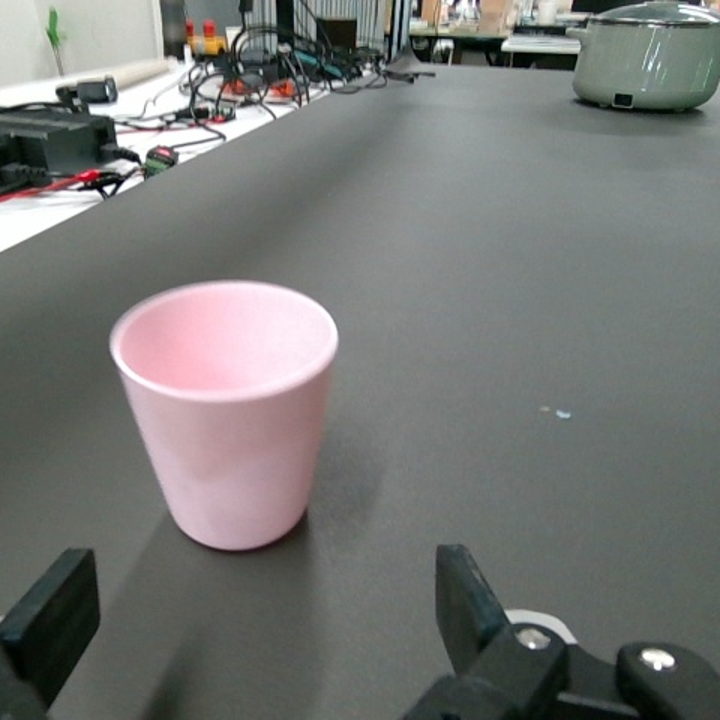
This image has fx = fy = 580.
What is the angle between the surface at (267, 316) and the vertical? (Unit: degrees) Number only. 10
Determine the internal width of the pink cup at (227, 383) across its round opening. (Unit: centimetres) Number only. 6.9
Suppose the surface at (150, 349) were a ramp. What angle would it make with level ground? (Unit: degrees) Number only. 77
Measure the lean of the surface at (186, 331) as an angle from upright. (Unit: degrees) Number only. 9
